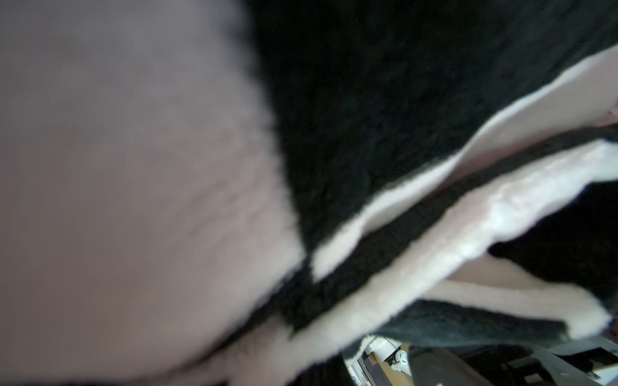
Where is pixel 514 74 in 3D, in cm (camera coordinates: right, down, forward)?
(5.2, -2.8, 5.5)

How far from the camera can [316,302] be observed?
0.07 metres

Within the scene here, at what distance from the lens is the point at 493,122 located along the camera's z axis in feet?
0.19

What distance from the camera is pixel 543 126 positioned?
60 mm

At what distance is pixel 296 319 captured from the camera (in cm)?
6.7

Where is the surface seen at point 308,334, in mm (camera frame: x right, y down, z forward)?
(0, 40, 64)

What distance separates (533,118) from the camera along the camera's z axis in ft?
0.20

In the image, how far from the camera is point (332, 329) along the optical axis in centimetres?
6.4

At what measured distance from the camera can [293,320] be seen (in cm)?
6.7

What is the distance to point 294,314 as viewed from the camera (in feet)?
0.22

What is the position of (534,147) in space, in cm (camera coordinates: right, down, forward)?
(6.5, -1.1, 6.2)

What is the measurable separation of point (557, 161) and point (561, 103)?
0.59 inches

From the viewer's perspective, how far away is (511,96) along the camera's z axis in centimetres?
5.7
